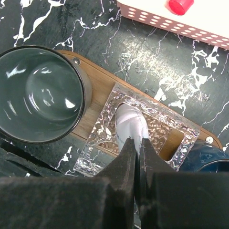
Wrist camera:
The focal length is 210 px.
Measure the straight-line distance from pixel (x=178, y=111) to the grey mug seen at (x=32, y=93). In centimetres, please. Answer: Approximately 20.2 centimetres.
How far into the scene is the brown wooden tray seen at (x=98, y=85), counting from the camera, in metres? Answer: Approximately 0.279 metres.
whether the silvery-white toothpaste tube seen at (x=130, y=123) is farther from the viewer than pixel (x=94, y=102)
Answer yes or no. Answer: No.
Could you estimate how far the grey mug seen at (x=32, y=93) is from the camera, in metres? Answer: Approximately 0.273 metres.
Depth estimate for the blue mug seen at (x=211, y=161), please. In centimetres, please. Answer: Approximately 20.7 centimetres.
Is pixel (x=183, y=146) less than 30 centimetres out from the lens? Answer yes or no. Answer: Yes.
